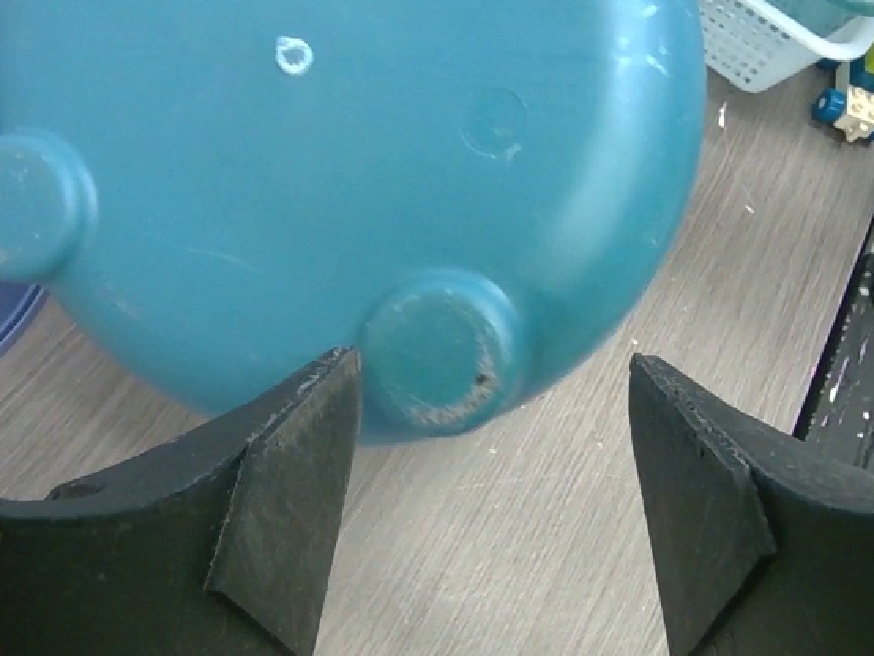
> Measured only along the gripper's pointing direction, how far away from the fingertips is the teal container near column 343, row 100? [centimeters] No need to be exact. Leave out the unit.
5
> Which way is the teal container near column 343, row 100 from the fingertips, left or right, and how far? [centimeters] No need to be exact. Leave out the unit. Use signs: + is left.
3
